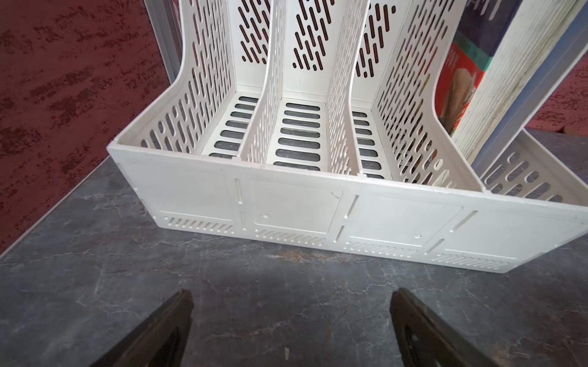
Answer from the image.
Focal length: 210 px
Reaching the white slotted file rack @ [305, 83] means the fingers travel 22 millimeters right, 71 millimeters up and 309 millimeters forward.
